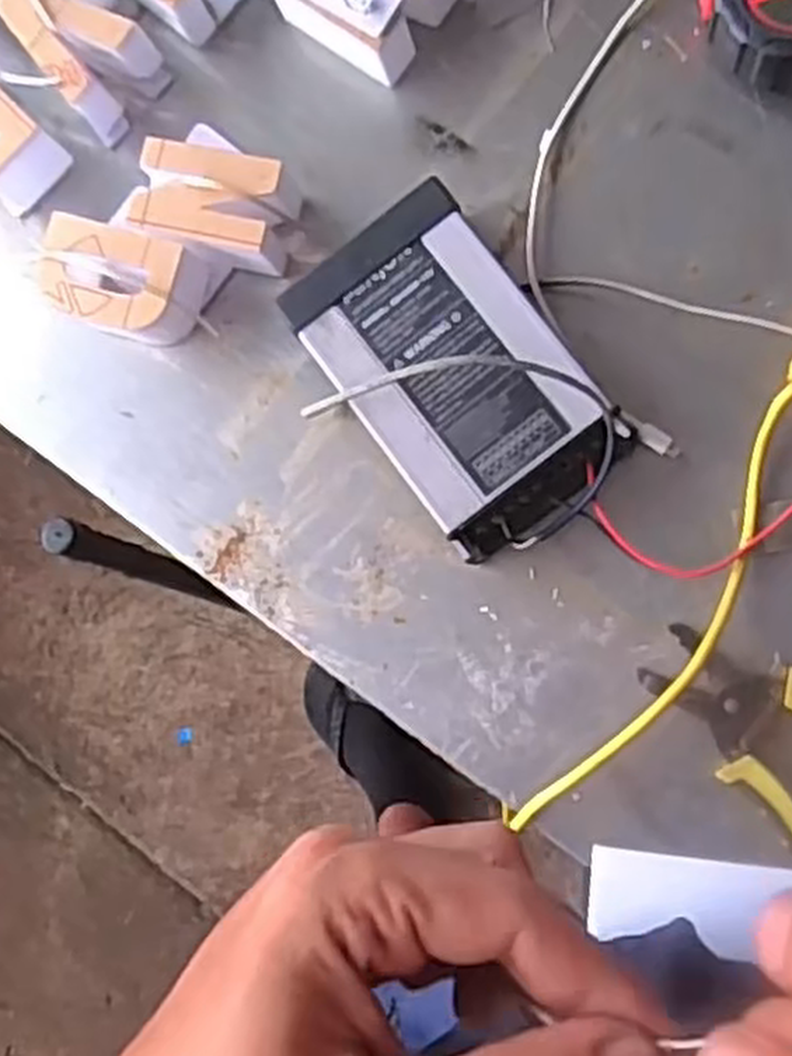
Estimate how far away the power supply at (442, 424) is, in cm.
55.5
